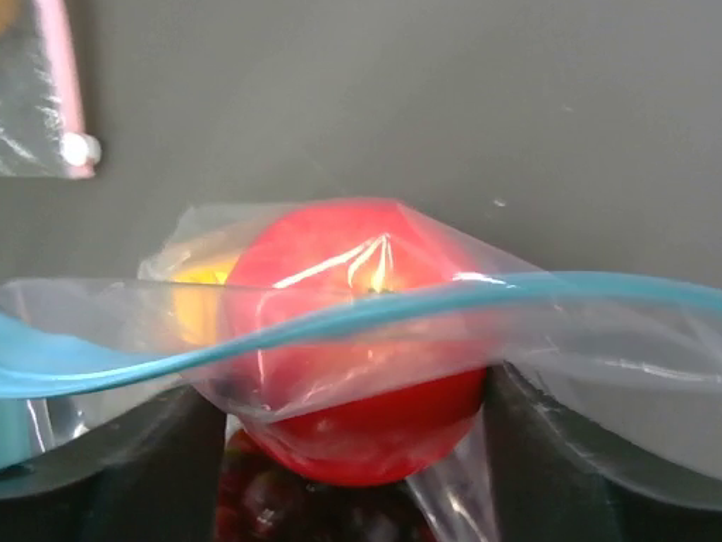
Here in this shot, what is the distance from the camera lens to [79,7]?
30.8 cm

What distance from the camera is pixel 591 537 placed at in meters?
0.073

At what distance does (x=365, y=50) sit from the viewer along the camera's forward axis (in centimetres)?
25.0

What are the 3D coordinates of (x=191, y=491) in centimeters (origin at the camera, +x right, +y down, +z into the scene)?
(-3.2, 4.2, 10.3)

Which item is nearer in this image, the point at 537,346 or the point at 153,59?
the point at 537,346

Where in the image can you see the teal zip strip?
(346, 319)

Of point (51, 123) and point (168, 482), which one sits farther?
point (51, 123)

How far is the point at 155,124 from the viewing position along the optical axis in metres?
0.288

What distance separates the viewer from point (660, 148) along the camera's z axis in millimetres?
207

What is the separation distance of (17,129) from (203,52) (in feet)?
0.367

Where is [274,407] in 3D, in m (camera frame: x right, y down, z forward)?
(-0.020, 0.031, 0.124)

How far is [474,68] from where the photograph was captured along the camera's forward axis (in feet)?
0.764

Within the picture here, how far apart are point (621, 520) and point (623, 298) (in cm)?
16.1

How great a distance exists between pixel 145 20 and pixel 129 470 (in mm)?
278

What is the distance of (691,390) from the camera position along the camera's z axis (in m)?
0.200

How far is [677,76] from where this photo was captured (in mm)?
206

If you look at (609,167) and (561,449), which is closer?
(561,449)

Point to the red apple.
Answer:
(332, 253)

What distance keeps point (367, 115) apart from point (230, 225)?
8.4 cm
